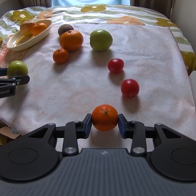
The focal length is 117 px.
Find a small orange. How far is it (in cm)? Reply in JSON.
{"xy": [105, 117], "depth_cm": 12.5}
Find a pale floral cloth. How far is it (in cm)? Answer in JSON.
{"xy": [74, 89], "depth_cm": 21.0}
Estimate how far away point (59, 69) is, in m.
0.243
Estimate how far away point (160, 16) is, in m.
0.908
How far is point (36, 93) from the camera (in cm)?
20.8
